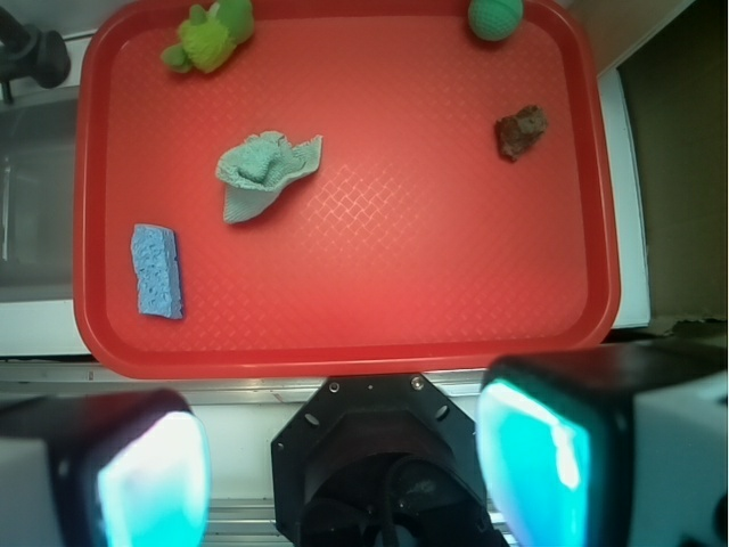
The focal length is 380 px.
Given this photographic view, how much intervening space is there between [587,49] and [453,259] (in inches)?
8.18

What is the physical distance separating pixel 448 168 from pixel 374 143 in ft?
0.20

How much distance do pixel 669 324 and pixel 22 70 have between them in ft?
1.86

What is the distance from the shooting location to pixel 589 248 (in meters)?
0.29

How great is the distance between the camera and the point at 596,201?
0.933 feet

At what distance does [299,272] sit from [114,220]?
0.15 meters

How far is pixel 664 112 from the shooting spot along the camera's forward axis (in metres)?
0.27

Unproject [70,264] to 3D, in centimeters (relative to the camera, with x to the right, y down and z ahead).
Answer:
(-22.1, -1.1, 28.9)

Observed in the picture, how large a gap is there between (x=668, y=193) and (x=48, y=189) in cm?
50.0

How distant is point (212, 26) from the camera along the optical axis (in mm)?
273

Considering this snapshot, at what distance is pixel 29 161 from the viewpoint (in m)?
0.29

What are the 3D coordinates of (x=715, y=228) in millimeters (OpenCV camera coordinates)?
(262, -36, 239)

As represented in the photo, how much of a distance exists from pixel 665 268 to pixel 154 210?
1.346 feet

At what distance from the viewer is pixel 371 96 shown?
0.30 metres

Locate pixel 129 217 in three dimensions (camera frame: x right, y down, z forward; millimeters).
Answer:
(-171, -49, 289)

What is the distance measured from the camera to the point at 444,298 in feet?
0.96

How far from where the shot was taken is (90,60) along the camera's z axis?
0.28m

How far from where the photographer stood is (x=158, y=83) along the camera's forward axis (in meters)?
0.29
